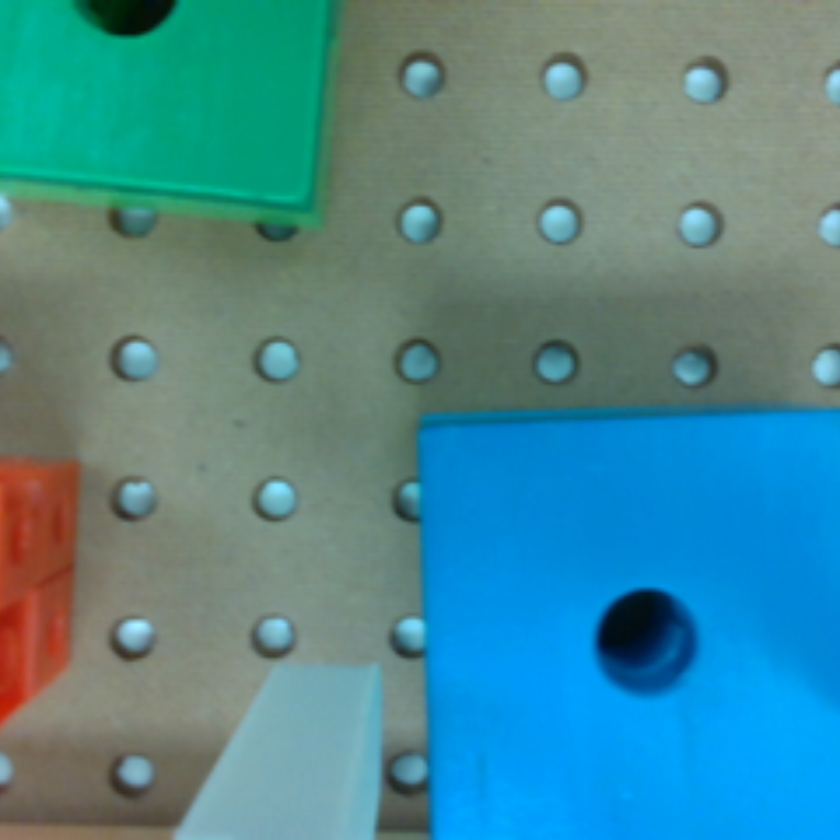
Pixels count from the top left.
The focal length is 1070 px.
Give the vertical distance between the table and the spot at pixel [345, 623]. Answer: Its height is 0.0 cm.
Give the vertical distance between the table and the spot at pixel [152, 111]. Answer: Its height is 3.1 cm.
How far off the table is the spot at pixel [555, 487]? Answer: It's 3.0 cm up.
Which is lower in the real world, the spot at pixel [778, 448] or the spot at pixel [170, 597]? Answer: The spot at pixel [170, 597] is lower.
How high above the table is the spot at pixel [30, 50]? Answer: Its height is 3.1 cm.
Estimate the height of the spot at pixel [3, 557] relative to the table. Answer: Its height is 3.5 cm.
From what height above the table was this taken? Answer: The camera is at 19.4 cm.
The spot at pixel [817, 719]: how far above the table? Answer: Its height is 3.0 cm.
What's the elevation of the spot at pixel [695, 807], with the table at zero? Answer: It's 2.9 cm up.
